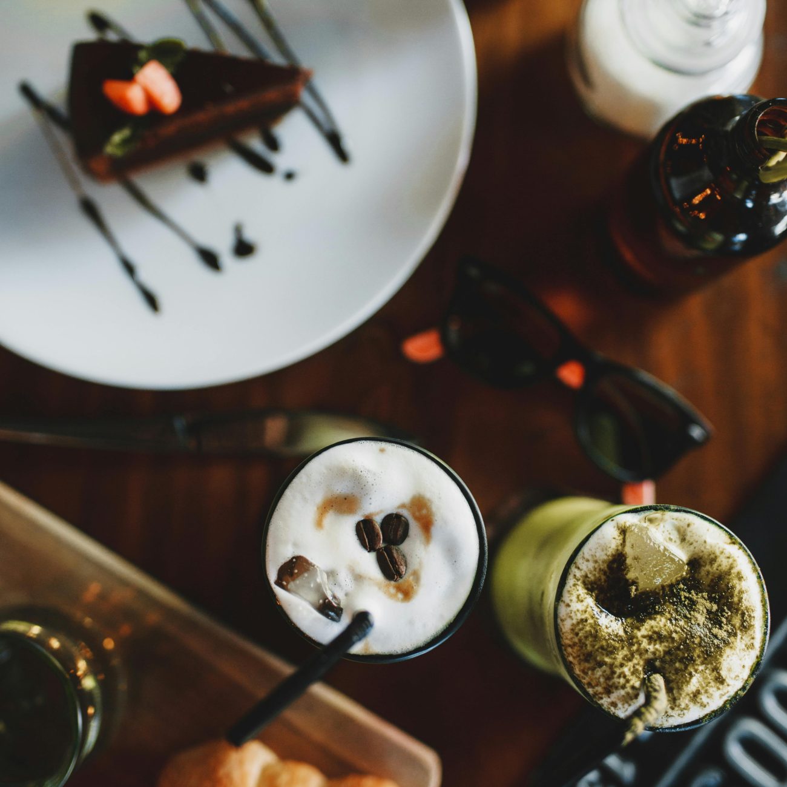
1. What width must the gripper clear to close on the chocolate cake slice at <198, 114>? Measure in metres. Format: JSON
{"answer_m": 0.053}
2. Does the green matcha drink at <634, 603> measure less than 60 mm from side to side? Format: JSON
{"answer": false}
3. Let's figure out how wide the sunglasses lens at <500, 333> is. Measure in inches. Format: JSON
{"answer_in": 2.1}
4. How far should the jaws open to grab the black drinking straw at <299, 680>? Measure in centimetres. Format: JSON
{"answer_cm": 0.7}
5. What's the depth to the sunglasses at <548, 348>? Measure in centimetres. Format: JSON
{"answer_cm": 43.6}
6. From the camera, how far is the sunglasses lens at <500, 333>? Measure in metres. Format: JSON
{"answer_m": 0.445}
